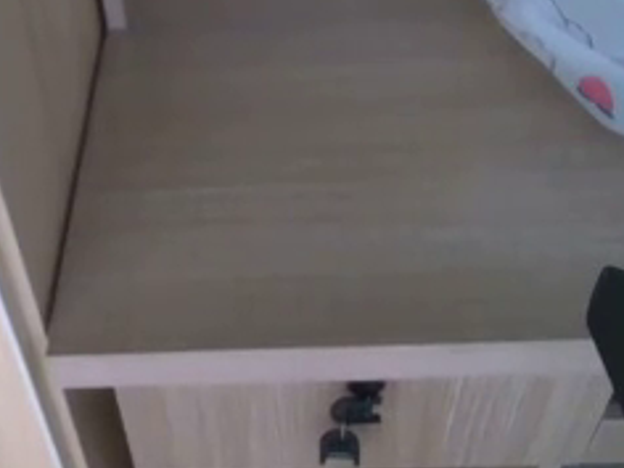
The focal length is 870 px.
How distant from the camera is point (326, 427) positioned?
1.687ft

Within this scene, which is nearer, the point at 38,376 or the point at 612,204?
the point at 38,376

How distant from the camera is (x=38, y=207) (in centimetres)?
45.4

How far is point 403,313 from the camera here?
474 millimetres

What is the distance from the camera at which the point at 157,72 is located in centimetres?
62.8

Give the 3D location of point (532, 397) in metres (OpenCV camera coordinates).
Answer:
(0.128, 0.098, 0.518)

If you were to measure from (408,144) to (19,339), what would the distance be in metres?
0.277

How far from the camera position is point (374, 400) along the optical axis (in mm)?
492

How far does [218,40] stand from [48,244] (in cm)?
24.7

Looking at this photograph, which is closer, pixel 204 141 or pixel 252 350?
pixel 252 350

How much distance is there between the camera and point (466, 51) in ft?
2.092

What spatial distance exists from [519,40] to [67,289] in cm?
32.7

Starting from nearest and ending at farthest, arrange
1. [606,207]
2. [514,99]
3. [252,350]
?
[252,350] < [606,207] < [514,99]

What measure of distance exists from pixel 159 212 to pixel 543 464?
302 mm

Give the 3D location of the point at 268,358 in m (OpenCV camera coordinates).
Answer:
(-0.024, 0.068, 0.459)

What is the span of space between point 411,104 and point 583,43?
111 mm

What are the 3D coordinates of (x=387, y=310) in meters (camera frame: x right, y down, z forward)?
(0.040, 0.043, 0.476)

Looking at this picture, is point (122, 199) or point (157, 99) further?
point (157, 99)

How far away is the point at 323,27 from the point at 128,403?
32.4cm

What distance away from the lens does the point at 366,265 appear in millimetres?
498

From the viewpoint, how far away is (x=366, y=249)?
0.507m

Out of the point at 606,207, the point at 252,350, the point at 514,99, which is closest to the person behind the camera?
the point at 252,350

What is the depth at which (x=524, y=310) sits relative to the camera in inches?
18.79
